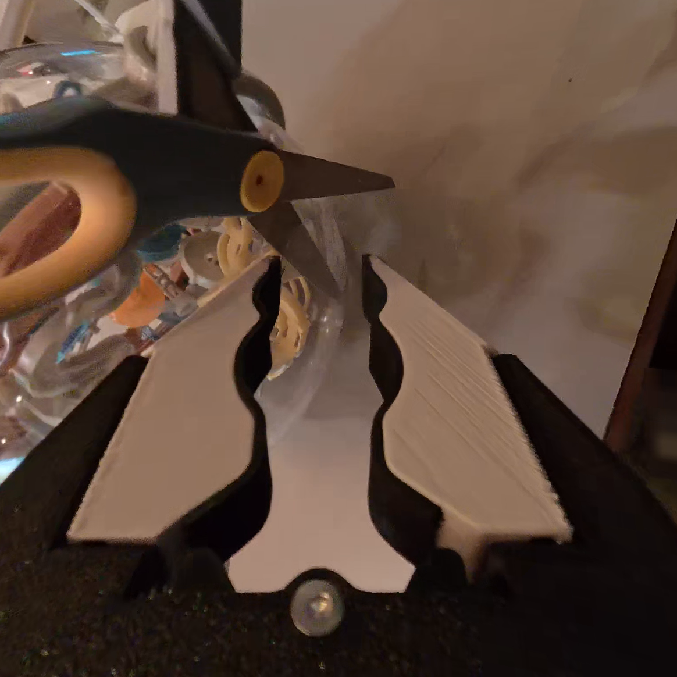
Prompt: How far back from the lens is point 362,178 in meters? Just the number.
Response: 0.166

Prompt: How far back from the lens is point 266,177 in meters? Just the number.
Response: 0.110

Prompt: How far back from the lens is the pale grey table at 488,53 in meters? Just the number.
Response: 0.224

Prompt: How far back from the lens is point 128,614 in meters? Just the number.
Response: 0.053

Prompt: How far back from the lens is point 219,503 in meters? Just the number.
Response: 0.068

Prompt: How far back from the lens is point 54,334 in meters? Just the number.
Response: 0.132

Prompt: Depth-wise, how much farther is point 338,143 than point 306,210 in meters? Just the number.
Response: 0.106

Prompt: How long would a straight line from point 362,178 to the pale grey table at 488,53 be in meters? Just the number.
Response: 0.120

